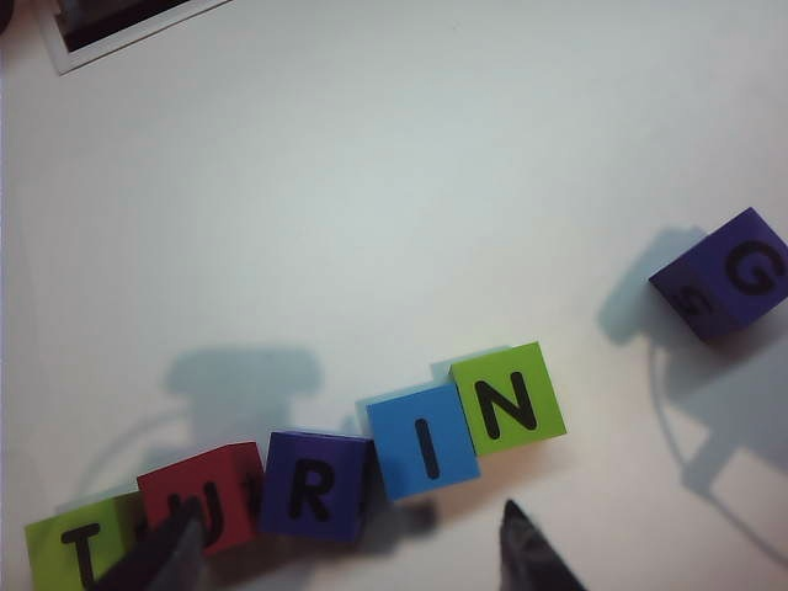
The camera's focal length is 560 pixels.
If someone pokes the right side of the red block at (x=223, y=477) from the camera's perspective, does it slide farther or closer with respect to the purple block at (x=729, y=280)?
farther

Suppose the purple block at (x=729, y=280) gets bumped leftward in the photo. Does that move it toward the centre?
yes

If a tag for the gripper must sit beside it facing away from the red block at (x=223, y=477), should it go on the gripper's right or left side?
right

